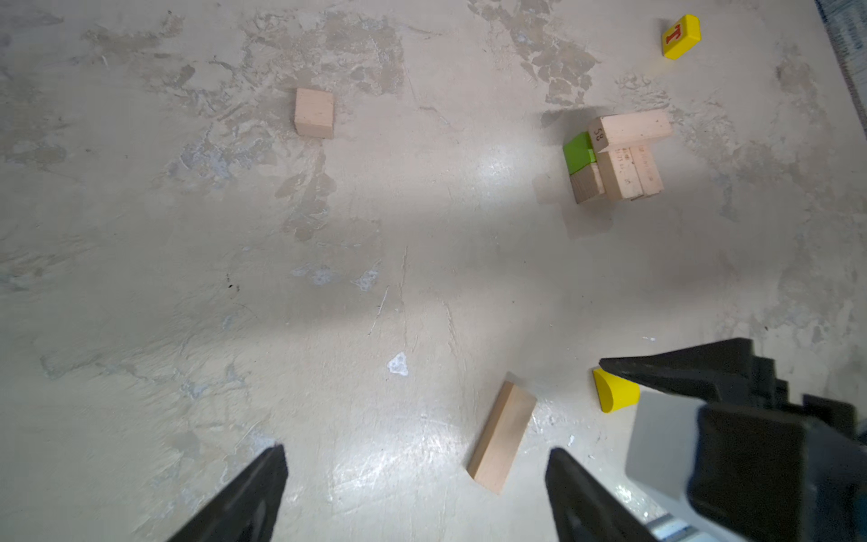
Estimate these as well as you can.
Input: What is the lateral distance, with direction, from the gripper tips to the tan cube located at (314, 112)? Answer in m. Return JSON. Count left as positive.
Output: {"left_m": 0.079}
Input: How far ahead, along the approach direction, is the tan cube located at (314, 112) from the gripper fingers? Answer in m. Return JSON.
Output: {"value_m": 0.211}
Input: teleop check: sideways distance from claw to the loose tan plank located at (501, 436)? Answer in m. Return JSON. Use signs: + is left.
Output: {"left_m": -0.070}
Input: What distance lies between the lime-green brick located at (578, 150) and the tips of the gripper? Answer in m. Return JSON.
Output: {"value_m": 0.304}
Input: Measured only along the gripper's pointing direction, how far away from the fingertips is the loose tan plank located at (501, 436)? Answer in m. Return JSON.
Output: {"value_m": 0.096}
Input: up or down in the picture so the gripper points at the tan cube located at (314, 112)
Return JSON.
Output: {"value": "up"}
